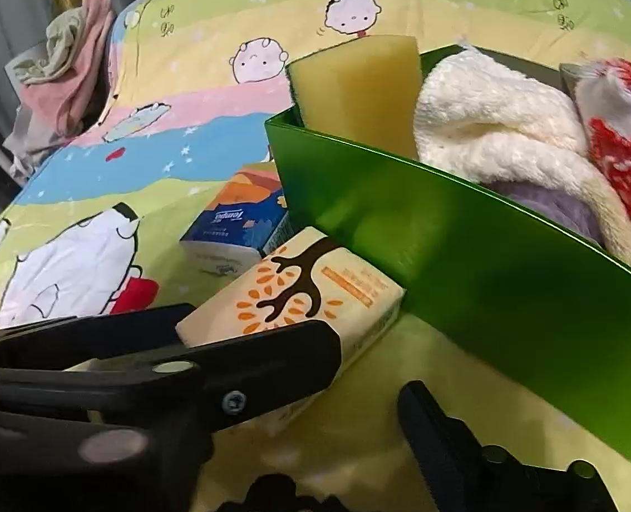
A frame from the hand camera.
Quick one: the cream pack at pixel (301, 286) or the surface at (187, 49), which is farther out from the camera? Format: JSON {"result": "surface at (187, 49)"}
how far apart the box at pixel (518, 292) and the surface at (359, 292)
(Unit: cm) Format: JSON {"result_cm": 5.7}
Say which is more distant from the camera: the surface at (227, 450) or the box at pixel (518, 292). Format: JSON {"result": "surface at (227, 450)"}
If you measured from the camera, would the surface at (359, 292) or the surface at (376, 510) be closer? Format: JSON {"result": "surface at (376, 510)"}
Check if the surface at (112, 43) is closer to camera than the surface at (361, 460). Format: JSON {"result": false}
Find the depth of the surface at (46, 215). (Unit: cm) Format: JSON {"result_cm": 27.4}
